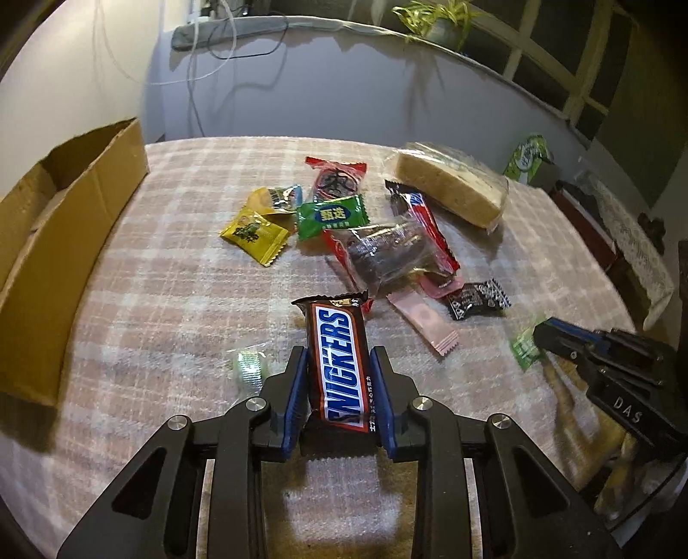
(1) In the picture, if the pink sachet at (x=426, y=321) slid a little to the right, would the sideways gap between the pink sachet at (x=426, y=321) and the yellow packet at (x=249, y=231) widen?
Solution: yes
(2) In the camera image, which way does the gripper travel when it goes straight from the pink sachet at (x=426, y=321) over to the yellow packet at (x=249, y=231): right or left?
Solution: left
